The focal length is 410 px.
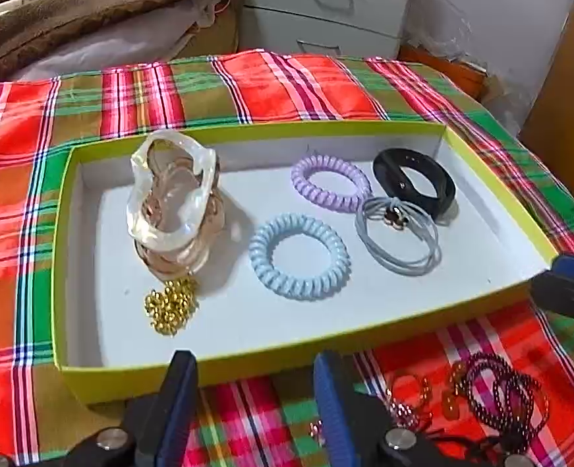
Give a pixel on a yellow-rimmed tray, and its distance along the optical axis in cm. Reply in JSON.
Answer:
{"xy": [293, 351], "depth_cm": 15.8}

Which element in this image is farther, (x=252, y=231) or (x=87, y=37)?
(x=87, y=37)

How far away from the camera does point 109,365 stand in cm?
16.2

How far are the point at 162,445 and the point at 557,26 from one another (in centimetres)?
161.0

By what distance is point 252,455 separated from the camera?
150mm

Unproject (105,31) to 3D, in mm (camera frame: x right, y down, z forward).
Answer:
(-261, -302, 502)

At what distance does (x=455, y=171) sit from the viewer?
304 millimetres

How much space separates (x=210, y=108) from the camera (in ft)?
1.025

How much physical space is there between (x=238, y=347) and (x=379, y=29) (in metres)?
0.896

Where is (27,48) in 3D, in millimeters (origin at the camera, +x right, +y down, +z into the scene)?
(-329, -248, 407)

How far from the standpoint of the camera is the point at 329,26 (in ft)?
2.855

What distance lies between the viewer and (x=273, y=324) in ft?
0.629

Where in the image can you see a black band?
(415, 183)

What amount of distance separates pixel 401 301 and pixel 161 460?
0.560 ft

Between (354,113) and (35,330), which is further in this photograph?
(354,113)

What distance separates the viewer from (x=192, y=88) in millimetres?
330

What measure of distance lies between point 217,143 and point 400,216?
4.97 inches

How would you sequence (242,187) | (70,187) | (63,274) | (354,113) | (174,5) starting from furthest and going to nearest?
(174,5), (354,113), (242,187), (70,187), (63,274)

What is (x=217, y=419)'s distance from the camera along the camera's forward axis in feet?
0.520
